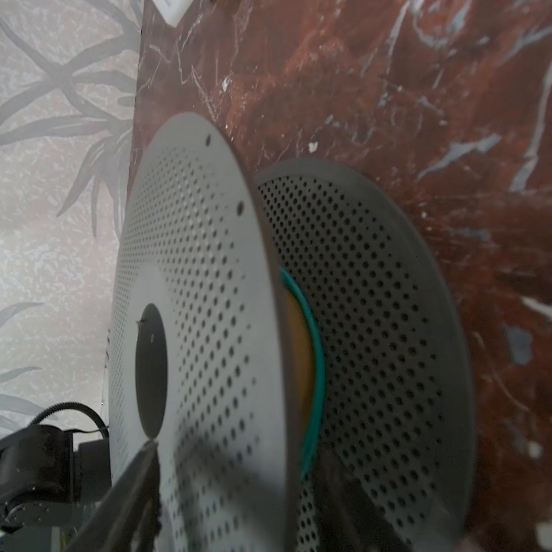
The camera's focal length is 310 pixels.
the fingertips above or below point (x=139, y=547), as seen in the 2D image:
above
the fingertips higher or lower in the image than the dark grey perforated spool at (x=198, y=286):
lower
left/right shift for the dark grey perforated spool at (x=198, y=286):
8 mm left
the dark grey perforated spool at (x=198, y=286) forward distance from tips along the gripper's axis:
18 mm
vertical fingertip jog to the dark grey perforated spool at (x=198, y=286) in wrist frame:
45 mm up
